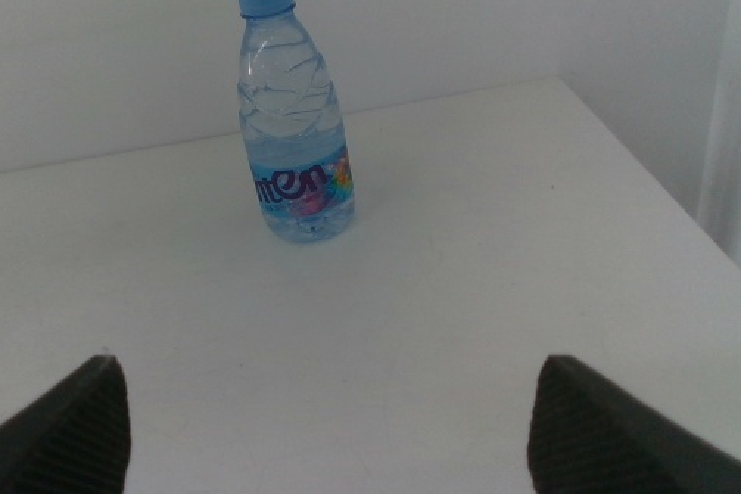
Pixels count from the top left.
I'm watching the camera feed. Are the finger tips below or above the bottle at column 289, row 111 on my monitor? below
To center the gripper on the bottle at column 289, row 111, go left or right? left
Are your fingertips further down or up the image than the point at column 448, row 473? up
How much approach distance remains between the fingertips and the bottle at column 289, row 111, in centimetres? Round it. 31cm
